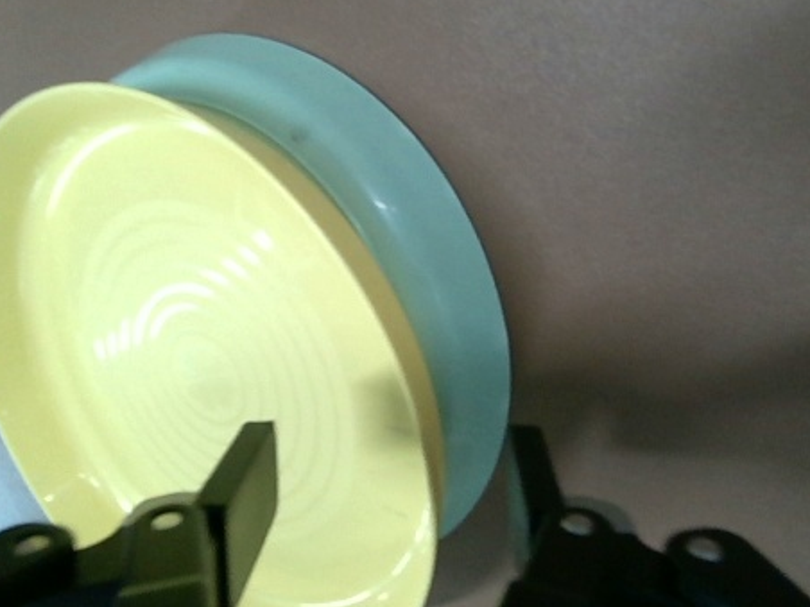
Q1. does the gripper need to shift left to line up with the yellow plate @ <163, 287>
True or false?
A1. true

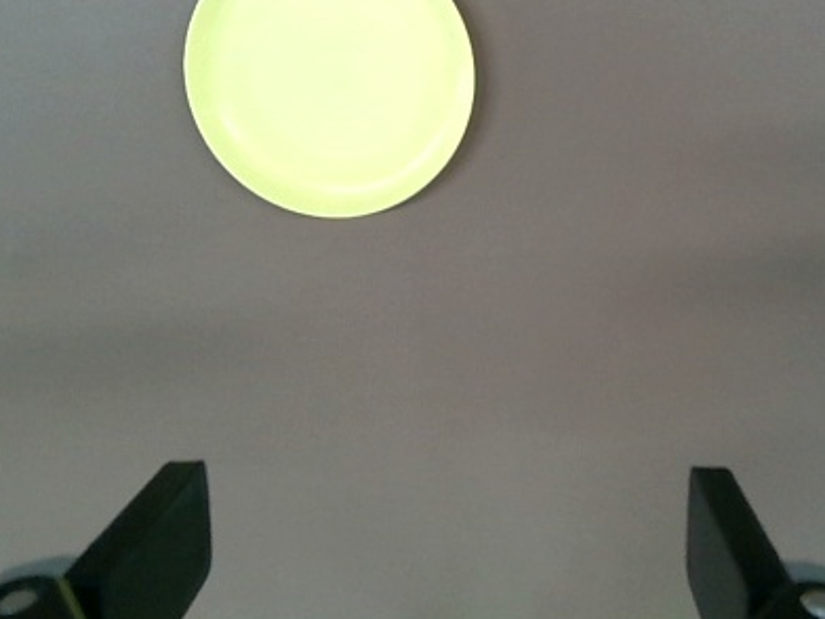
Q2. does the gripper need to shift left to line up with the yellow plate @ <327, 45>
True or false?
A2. true

